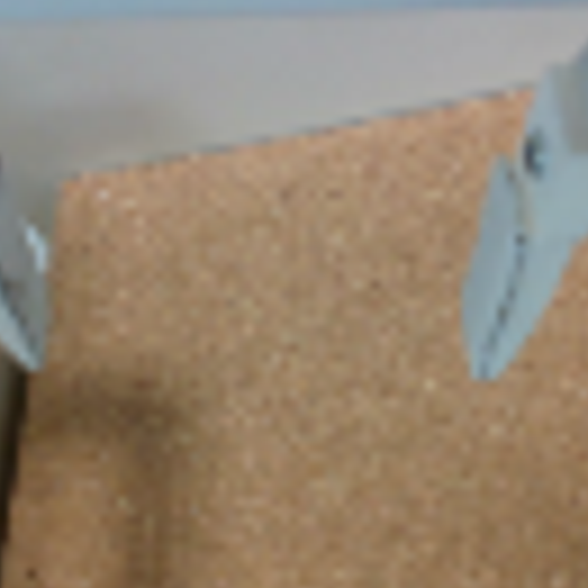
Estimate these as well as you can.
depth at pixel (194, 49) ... 18.5 inches
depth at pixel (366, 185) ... 19.1 inches
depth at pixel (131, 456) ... 17.1 inches
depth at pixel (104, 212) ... 20.6 inches
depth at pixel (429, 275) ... 17.5 inches
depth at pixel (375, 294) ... 17.6 inches
